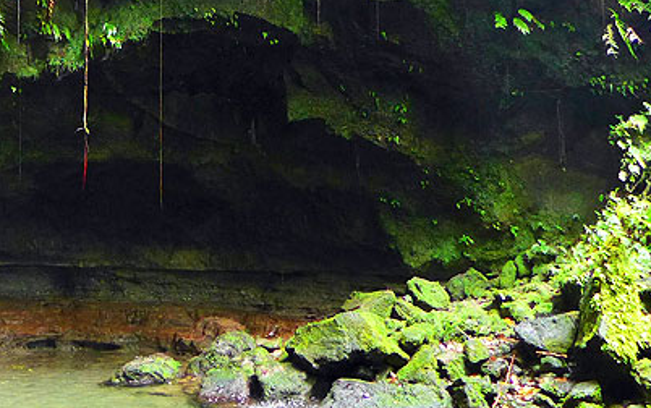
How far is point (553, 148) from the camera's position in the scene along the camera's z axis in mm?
10601

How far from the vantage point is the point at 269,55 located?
10.1m

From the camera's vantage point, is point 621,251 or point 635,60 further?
point 635,60

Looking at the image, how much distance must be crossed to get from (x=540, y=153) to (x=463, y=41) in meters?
1.58

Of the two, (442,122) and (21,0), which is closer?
(21,0)

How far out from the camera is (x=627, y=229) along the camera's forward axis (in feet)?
30.6

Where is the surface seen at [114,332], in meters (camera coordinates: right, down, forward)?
(-2.55, 1.55, 10.55)

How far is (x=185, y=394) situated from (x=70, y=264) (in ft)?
11.2

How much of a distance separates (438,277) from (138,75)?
4.11 metres

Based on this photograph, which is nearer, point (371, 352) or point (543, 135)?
point (371, 352)

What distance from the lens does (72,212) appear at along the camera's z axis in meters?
10.7

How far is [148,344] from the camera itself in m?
10.5

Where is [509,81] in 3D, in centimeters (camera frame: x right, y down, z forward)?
(204, -141, 1036)

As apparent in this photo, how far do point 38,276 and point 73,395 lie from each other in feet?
10.3

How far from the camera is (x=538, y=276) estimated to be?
991 centimetres

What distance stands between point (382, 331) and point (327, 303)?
282 centimetres

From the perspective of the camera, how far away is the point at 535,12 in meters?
10.2

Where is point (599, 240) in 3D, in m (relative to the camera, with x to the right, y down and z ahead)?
(2.63, 0.32, 9.31)

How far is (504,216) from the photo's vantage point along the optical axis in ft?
33.8

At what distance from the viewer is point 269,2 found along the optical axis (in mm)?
9551

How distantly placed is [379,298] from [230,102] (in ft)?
9.63
